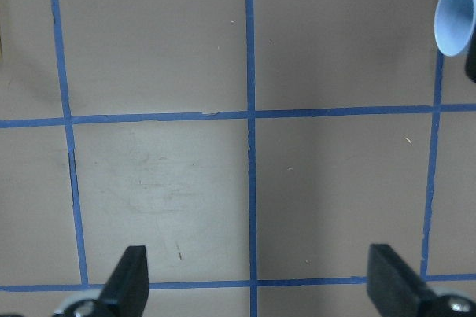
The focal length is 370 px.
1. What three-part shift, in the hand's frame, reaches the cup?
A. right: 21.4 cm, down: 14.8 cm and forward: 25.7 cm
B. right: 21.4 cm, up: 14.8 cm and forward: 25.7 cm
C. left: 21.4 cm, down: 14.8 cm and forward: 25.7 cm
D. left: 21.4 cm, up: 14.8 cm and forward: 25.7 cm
B
